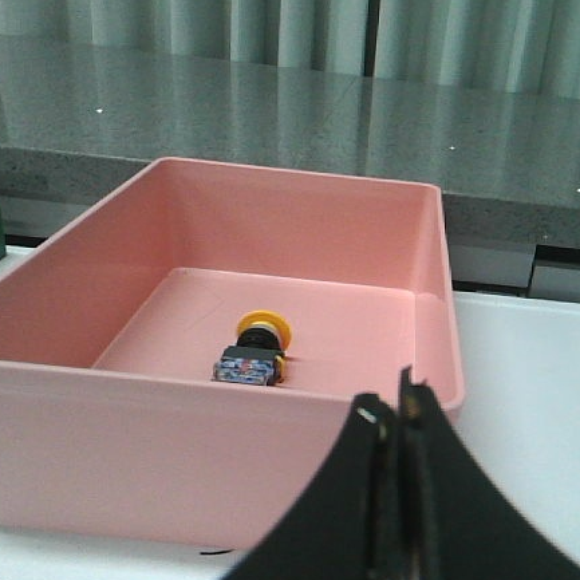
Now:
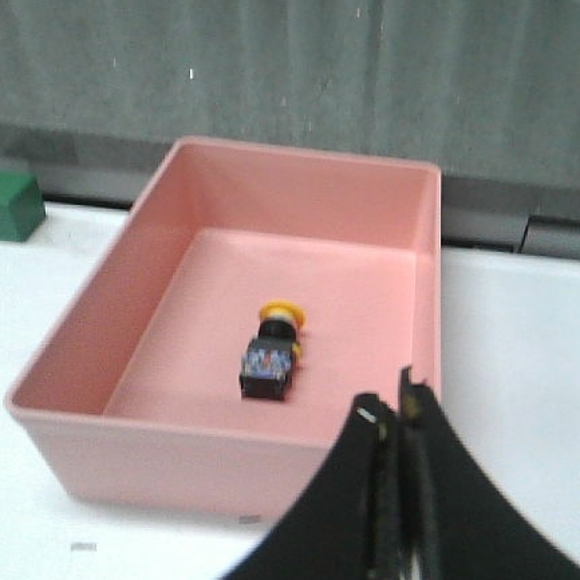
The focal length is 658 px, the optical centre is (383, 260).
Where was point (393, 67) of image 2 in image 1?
[384, 126]
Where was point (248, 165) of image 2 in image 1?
[232, 185]
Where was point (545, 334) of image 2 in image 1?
[568, 363]
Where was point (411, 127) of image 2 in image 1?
[406, 164]
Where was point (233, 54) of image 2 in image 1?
[222, 111]
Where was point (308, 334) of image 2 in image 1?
[295, 358]
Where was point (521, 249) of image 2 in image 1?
[529, 294]
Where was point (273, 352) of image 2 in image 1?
[253, 361]
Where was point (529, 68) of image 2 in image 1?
[521, 132]
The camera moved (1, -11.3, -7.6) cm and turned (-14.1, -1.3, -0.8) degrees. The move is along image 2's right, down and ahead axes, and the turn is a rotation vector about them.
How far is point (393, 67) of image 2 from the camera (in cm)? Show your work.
In image 1: (384, 126)
Lens distortion: small
Corrected for the turn = (384, 126) rotated by (14.1, 1.3, 0.8) degrees = (403, -55)
Shift in y = -55 - 67 = -122 px
Pixels from centre = -55 - 260 = -315 px
Depth = (focal length · move down - pixels from centre · move ahead) / shift = (658 · (-11.3) - (-315) · (-7.6)) / (-122) = (-7435.4 - 2394) / (-122) = -9829.4 / (-122) = 80.6 cm
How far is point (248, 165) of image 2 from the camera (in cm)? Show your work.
In image 1: (232, 185)
Lens distortion: small
Corrected for the turn = (232, 185) rotated by (14.1, 1.3, 0.8) degrees = (241, 11)
Shift in y = 11 - 165 = -154 px
Pixels from centre = 11 - 260 = -249 px
Depth = (focal length · move down - pixels from centre · move ahead) / shift = (658 · (-11.3) - (-249) · (-7.6)) / (-154) = (-7435.4 - 1892.4) / (-154) = -9327.8 / (-154) = 60.6 cm
